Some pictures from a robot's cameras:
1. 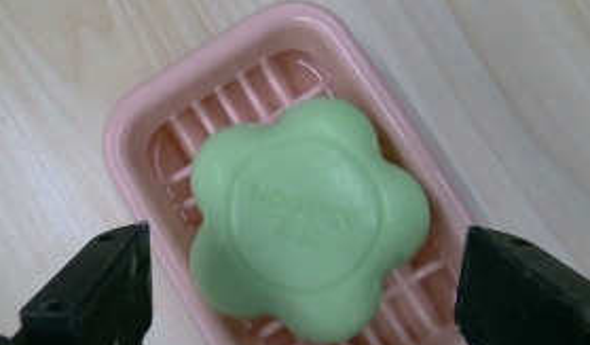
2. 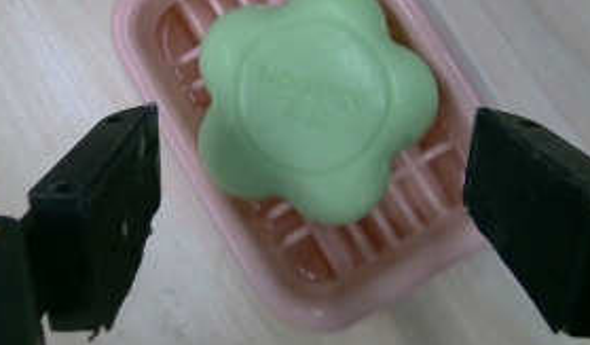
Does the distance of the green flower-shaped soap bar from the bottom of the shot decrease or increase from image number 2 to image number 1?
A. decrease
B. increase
A
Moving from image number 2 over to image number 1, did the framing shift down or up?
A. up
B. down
A
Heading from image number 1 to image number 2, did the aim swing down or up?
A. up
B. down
B
